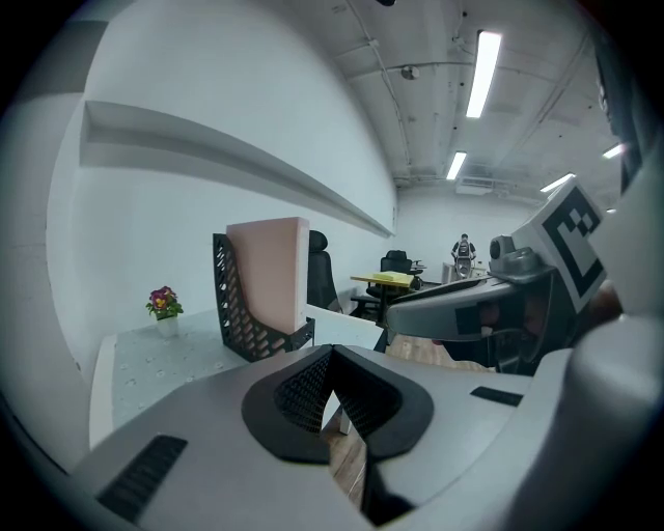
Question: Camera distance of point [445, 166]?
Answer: Approx. 9.6 feet.

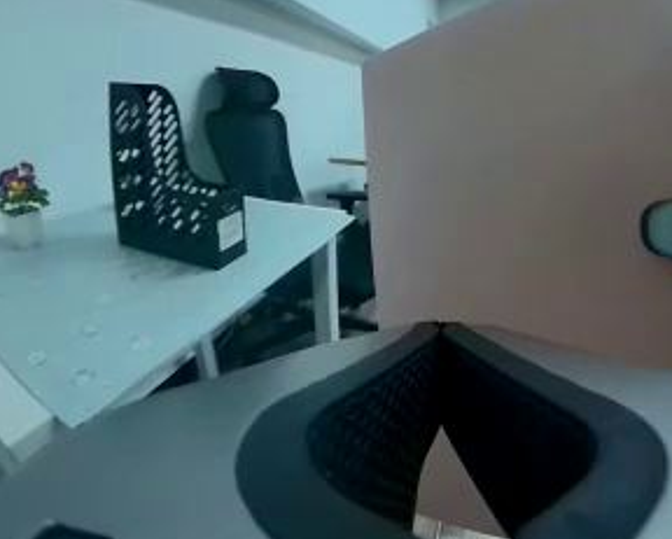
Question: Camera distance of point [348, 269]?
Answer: Approx. 4.4 feet.

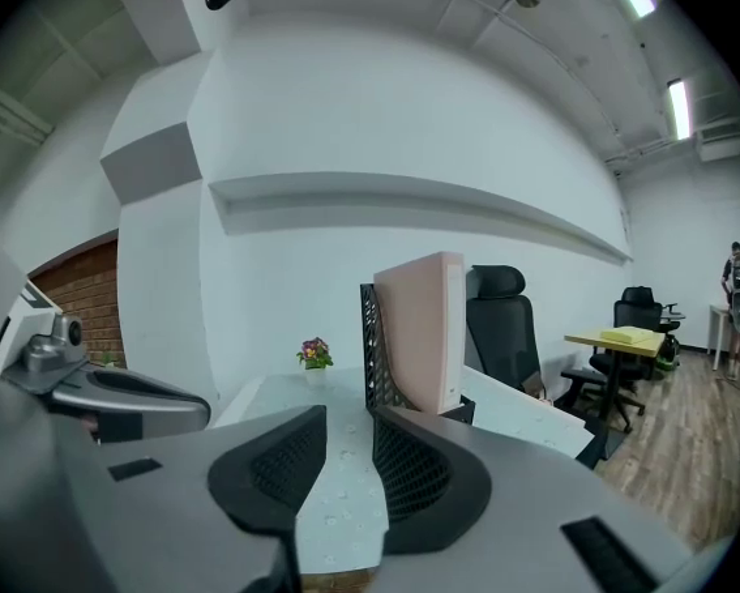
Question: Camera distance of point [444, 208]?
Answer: Approx. 3.0 feet.

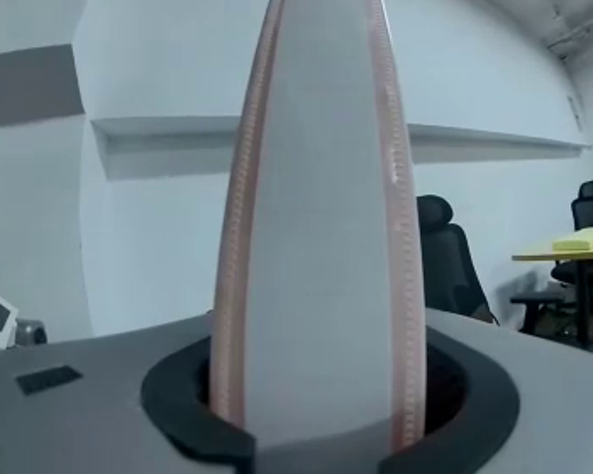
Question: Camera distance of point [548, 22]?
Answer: Approx. 4.9 feet.

